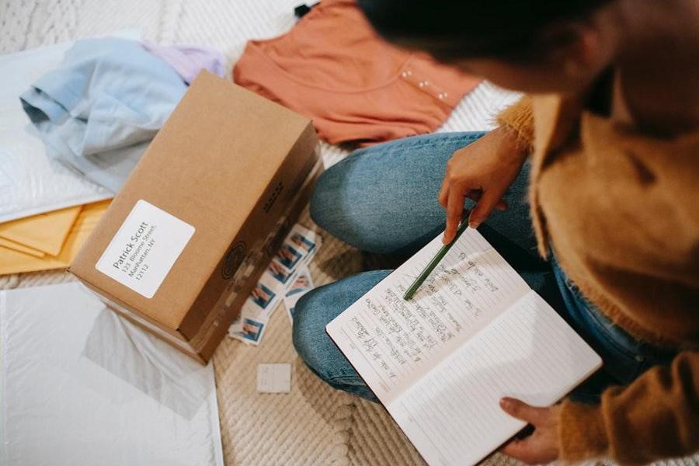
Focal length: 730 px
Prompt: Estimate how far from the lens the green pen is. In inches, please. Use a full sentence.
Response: Measured from the camera, the green pen is 31.5 inches away.

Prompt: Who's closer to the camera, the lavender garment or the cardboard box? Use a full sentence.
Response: Comparing how far the lavender garment and the cardboard box are from the camera, the nearer is the cardboard box.

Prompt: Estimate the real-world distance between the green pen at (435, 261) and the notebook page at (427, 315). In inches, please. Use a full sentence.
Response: The notebook page at (427, 315) lies at a distance from the green pen at (435, 261) of about 2.4 inches.

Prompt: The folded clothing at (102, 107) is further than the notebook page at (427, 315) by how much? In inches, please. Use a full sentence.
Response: Subtracting the depth of the notebook page at (427, 315) from that of the folded clothing at (102, 107) gives 9.3 inches.

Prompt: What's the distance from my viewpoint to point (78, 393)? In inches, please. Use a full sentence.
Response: The camera is separated from point (78, 393) by 40.6 inches.

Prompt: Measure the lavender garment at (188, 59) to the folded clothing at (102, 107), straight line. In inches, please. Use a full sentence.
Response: The folded clothing at (102, 107) lies at a distance from the lavender garment at (188, 59) of about 6.7 inches.

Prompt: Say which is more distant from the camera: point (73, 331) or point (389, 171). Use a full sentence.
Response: In this photo, of point (73, 331) and point (389, 171), the more distant one is point (73, 331).

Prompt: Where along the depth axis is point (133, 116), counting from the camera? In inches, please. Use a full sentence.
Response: Seen from the camera, point (133, 116) lies at a depth of 40.7 inches.

